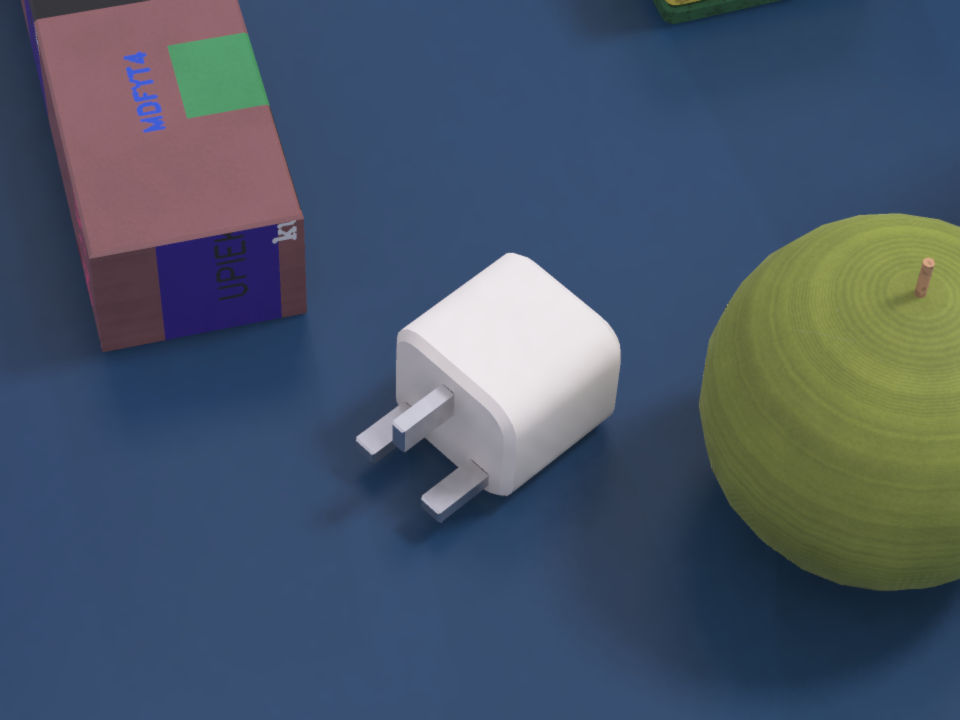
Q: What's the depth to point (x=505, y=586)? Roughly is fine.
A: Approx. 0.57 meters.
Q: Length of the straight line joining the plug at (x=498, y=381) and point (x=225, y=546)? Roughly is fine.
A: Approx. 0.07 meters.
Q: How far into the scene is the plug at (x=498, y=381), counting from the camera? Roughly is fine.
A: Approx. 0.56 meters.
